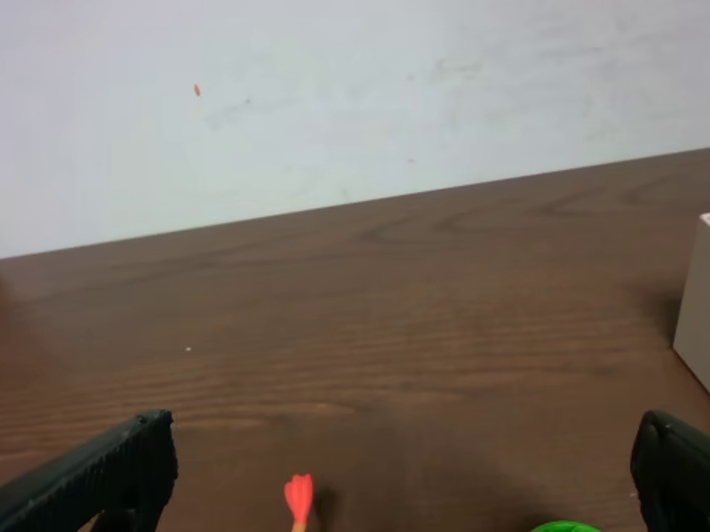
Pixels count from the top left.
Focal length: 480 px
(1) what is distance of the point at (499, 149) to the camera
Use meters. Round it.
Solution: ~0.56 m
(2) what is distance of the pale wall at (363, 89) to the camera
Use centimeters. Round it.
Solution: ~53 cm
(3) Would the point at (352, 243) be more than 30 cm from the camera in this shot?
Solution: yes
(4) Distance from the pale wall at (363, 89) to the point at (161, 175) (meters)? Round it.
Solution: ~0.26 m
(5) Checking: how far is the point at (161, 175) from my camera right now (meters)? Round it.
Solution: ~0.59 m
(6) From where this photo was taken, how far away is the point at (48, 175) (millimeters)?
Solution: ~598 mm
